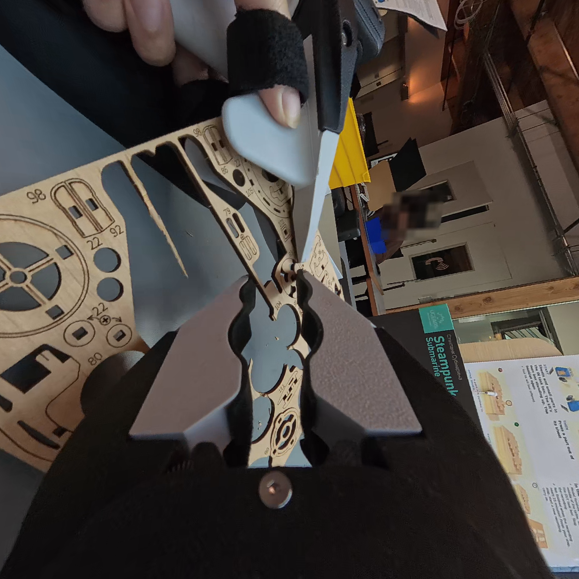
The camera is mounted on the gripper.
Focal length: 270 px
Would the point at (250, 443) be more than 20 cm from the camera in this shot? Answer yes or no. no
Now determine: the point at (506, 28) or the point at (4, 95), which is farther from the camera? point at (506, 28)
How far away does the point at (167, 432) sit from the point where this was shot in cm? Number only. 6.2
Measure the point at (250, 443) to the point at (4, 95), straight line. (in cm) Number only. 18.1
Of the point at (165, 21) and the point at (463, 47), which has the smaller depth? point at (165, 21)
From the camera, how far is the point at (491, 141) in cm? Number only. 458.1
